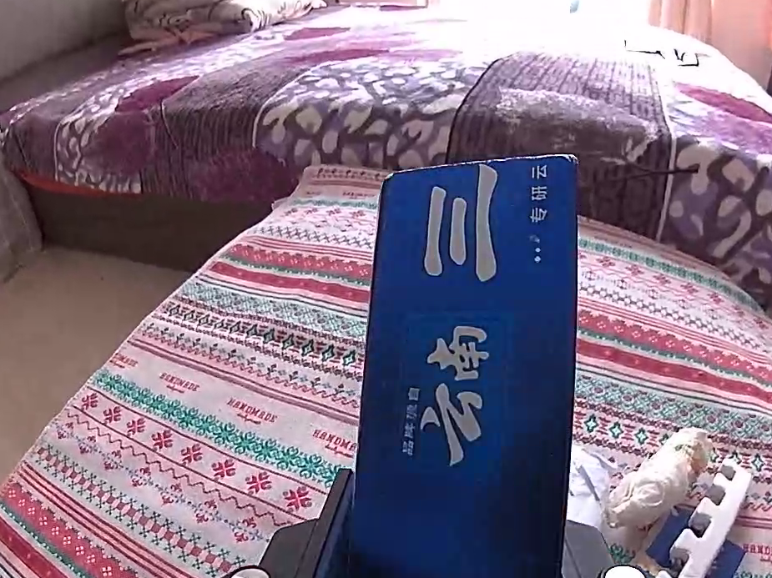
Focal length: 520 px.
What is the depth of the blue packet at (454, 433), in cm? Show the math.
Real span ≈ 3.9 cm
Edges: (358, 426), (570, 443)
Span in the image = √((570 − 358)² + (443 − 426)²) = 213 px
Distance = focal length × real span ÷ span in the image = 520 × 3.9 ÷ 213 = 9.5 cm
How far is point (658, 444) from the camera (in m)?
0.318
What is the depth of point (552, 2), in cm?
208.5
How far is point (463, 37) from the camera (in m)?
0.984
